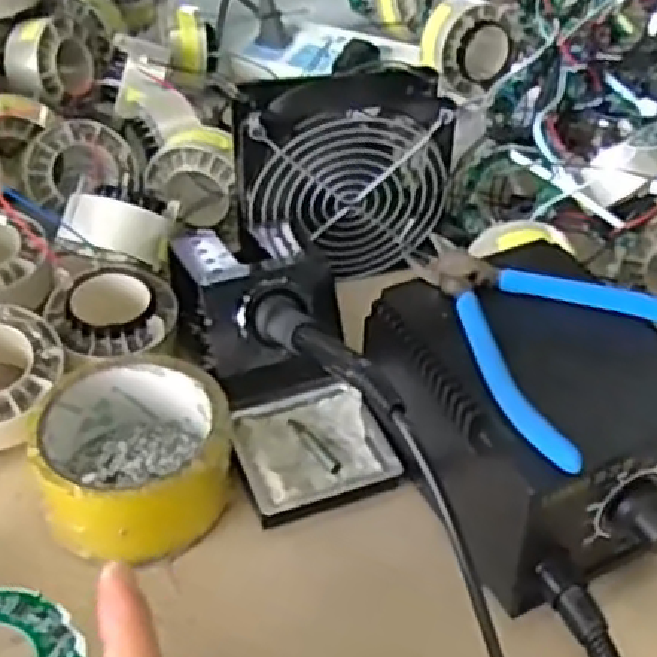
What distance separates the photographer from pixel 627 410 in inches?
15.12

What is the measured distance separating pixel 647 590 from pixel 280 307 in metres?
0.213

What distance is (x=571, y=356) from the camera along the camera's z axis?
0.413 metres

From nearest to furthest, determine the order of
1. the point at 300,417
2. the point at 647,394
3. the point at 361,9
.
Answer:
the point at 647,394, the point at 300,417, the point at 361,9

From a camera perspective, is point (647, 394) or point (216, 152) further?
point (216, 152)

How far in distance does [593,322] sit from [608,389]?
5.6 centimetres

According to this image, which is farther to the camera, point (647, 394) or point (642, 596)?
point (642, 596)

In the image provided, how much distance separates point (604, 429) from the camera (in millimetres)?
375

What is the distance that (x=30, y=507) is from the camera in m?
0.471

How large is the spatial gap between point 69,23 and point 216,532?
40.2 centimetres

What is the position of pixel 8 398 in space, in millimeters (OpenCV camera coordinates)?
(-150, 32, 474)

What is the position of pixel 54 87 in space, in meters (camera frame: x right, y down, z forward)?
(-0.185, -0.164, 0.671)

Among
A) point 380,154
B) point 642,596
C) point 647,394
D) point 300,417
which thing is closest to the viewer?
point 647,394

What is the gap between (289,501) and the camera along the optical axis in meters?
0.450

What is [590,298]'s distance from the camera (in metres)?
0.447

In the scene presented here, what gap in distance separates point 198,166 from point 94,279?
0.104m

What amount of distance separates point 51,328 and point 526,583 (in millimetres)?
259

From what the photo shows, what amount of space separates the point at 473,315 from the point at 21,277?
0.257 meters

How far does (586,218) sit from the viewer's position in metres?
0.621

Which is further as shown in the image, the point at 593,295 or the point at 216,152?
the point at 216,152

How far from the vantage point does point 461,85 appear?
69.5 cm

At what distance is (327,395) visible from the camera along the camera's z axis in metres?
0.498

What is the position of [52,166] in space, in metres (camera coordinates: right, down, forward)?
(-0.167, -0.099, 0.607)
